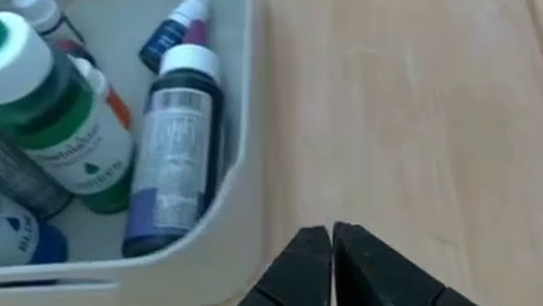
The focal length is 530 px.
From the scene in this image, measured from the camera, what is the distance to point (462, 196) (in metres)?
0.21

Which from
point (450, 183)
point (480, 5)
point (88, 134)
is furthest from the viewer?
point (480, 5)

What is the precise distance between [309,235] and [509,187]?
0.14 meters

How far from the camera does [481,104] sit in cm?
22.8

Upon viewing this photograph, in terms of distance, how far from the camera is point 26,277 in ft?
0.48

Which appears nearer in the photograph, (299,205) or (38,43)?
(38,43)

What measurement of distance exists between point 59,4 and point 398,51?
19.0cm

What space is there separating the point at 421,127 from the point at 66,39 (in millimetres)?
175

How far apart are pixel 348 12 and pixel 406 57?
0.137 ft

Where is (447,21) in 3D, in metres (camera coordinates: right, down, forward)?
(0.085, -0.063, 0.253)

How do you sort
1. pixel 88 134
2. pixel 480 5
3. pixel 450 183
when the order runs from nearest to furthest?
pixel 88 134 < pixel 450 183 < pixel 480 5

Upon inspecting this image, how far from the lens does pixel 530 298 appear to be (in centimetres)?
18.8

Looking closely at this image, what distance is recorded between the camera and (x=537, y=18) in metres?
0.24

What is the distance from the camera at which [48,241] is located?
0.671 ft

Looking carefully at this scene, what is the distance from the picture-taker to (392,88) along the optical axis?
241mm

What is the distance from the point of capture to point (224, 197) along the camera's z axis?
14.5 cm

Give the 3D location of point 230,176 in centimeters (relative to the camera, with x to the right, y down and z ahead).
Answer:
(-1.1, 0.7, 14.9)

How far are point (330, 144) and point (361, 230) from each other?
132 millimetres

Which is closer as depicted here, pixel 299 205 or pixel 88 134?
pixel 88 134

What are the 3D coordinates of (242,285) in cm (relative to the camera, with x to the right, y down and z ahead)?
(-1.1, 5.1, 20.3)

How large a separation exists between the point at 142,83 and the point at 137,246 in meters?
0.10

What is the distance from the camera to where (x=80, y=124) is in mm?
187

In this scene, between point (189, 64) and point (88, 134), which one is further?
point (189, 64)
